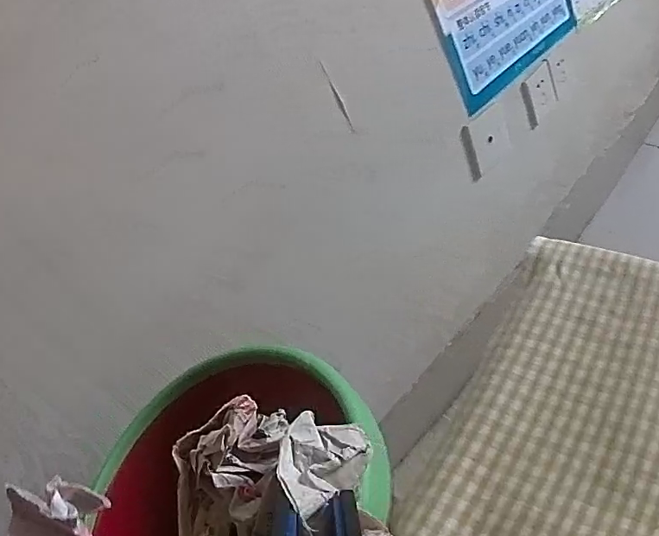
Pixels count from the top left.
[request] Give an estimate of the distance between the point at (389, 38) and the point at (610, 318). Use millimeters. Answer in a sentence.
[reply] The vector from the point at (389, 38) to the point at (610, 318) has a length of 419 mm.
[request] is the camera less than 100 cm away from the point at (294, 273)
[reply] yes
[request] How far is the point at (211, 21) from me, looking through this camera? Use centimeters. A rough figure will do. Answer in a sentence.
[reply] Seen from the camera, the point at (211, 21) lies at a depth of 45 cm.
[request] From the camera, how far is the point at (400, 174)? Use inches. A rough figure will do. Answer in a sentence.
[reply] From the lens, the point at (400, 174) is about 26 in away.
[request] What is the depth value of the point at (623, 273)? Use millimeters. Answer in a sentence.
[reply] The range from the camera to the point at (623, 273) is 348 mm.
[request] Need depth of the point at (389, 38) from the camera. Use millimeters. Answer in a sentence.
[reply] Seen from the camera, the point at (389, 38) lies at a depth of 590 mm.
